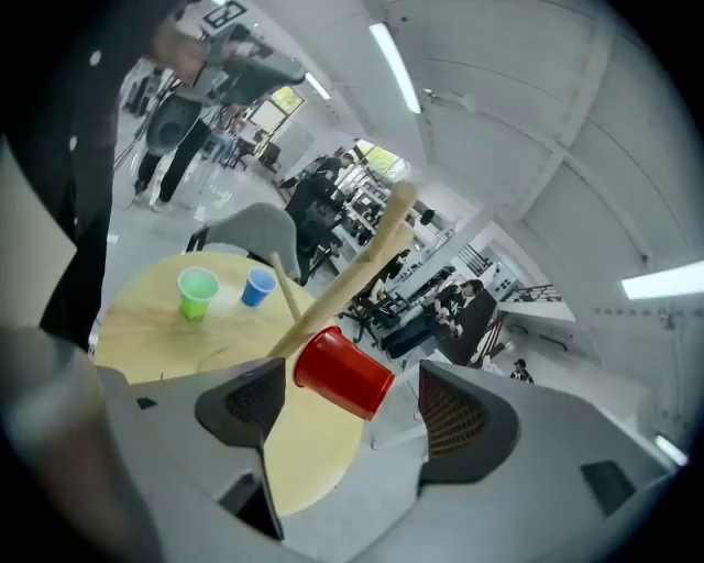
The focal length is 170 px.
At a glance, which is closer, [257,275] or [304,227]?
[257,275]

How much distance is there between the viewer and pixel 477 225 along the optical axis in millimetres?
2272

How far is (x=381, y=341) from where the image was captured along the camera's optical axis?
2417mm

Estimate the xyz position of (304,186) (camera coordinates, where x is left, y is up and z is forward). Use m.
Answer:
(0.417, 0.851, 1.384)

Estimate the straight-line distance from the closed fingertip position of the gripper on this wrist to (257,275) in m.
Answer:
0.35

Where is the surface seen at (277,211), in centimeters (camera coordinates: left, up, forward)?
(37.8, 35.6, 80.3)

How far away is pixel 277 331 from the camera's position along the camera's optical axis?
15.27 inches

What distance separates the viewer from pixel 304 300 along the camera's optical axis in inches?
21.85

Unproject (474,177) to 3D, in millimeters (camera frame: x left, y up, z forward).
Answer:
(-2121, 1730, 2178)

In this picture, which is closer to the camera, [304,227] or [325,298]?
[325,298]

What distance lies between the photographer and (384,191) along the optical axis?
285.8 cm

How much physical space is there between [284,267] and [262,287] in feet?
1.60

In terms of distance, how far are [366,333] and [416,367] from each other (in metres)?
1.18

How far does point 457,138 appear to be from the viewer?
176.4cm

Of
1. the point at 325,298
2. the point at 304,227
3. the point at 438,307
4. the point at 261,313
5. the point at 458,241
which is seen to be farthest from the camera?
the point at 458,241

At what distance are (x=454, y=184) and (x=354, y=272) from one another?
355.8 cm

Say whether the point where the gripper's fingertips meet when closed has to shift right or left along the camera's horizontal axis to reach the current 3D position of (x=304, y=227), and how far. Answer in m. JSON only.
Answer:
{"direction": "left", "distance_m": 0.411}

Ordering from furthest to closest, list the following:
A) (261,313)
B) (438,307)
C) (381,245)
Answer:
(438,307) > (261,313) > (381,245)

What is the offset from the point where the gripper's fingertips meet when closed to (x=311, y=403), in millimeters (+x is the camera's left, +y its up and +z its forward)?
(76, -220, 207)

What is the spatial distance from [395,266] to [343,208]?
115.3 cm

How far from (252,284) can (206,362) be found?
181 mm

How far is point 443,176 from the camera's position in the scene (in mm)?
2659

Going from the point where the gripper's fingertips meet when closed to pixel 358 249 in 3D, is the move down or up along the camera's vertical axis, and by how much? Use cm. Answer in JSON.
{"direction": "up", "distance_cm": 55.7}

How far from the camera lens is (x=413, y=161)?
305.1cm

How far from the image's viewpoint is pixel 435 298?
6.434 ft

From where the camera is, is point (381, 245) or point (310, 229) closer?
point (381, 245)

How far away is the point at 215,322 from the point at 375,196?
3.02 metres
